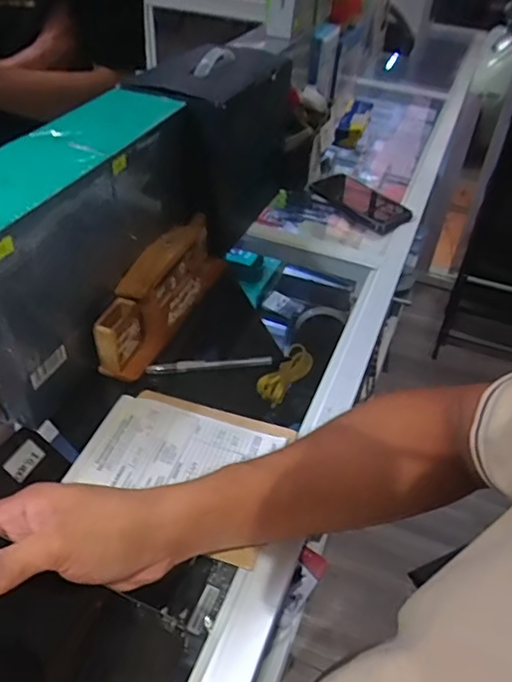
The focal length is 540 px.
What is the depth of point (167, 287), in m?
0.584
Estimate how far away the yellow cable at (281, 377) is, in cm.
85.0
